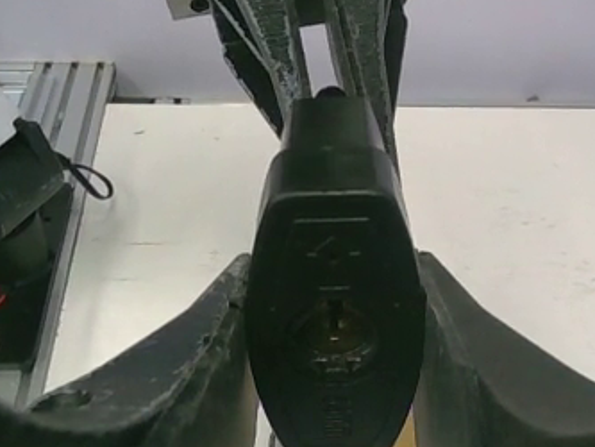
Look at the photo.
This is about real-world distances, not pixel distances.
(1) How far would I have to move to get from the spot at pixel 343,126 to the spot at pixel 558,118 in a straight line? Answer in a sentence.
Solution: The distance of the spot at pixel 343,126 from the spot at pixel 558,118 is about 75.2 centimetres.
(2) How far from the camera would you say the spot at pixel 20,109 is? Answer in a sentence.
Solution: The spot at pixel 20,109 is at a depth of 76.6 centimetres.
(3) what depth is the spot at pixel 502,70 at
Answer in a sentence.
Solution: The distance between the lens and the spot at pixel 502,70 is 87.5 centimetres.
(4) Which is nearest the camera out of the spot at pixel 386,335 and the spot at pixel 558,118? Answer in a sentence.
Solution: Between the spot at pixel 386,335 and the spot at pixel 558,118, the one more in the foreground is the spot at pixel 386,335.
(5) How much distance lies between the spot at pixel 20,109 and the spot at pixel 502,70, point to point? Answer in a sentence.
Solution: The distance of the spot at pixel 20,109 from the spot at pixel 502,70 is about 58.0 centimetres.
